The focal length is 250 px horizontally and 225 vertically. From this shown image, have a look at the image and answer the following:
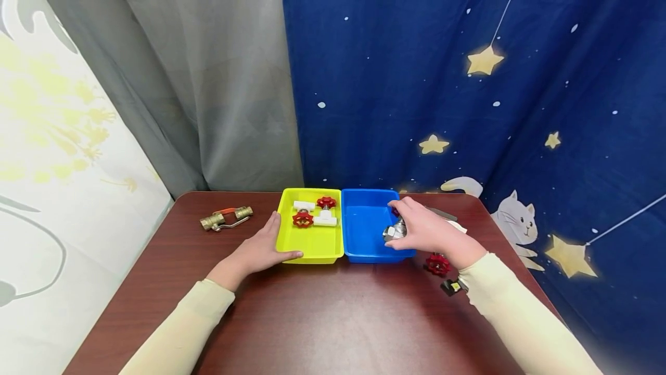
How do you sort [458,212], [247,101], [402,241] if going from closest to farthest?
[402,241] < [247,101] < [458,212]

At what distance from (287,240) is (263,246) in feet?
0.409

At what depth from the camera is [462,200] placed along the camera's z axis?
2.757 feet

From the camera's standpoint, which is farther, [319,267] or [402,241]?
[319,267]

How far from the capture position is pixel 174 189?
0.759 m

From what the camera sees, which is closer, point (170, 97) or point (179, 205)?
point (170, 97)

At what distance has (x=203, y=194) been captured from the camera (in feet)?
2.637

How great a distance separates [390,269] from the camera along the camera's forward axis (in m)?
0.617

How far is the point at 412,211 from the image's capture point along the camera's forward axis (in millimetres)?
504

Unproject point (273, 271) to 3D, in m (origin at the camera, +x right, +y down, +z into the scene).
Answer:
(-0.159, 0.228, 0.597)

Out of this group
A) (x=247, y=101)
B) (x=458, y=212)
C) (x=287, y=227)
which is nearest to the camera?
(x=247, y=101)

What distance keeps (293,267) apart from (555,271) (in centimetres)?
61.3

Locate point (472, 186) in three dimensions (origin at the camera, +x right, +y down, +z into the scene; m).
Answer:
(0.444, -0.001, 0.817)

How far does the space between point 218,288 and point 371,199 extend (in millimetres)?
466

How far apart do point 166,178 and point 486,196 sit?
3.352 ft

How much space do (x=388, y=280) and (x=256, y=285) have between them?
0.311 m

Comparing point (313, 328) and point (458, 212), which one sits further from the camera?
point (458, 212)

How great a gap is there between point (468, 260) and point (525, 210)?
34.5 centimetres

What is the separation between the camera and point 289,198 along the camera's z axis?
2.438 feet

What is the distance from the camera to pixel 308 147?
695 millimetres

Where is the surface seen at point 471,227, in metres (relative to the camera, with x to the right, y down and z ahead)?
(0.394, 0.133, 0.729)

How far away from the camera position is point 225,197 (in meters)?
0.800

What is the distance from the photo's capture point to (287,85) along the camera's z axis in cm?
56.2
